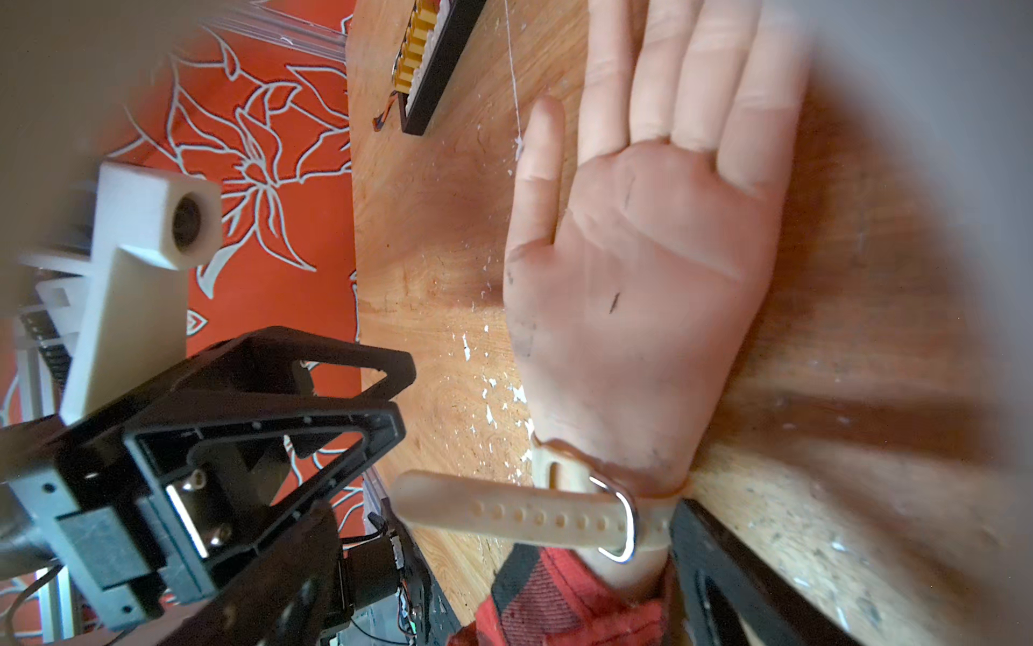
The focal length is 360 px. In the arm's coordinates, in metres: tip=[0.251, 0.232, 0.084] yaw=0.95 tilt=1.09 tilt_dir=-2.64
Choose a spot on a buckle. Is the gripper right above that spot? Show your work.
Buckle: at (630, 513)
Where the gripper would land: (536, 510)
Gap right in the picture ≈ 0.010 m
Gap up in the picture ≈ -0.003 m
Picture right, in the arm's axes = (cos(yaw), sin(yaw)) = (cos(0.95), sin(0.95)) = (0.582, 0.813)
Picture up, in the arm's axes = (-sin(yaw), cos(yaw)) = (-0.813, 0.582)
Move = gap right * picture right + gap up * picture up = 0.010 * (0.582, 0.813) + (-0.003) * (-0.813, 0.582) = (0.008, 0.006) m
Target = tip + move = (0.251, 0.232) + (0.008, 0.006) = (0.259, 0.238) m
Distance to move = sqrt(0.008^2 + 0.006^2) = 0.010 m
Lined up (within 0.02 m)? 0.010 < 0.02, so yes
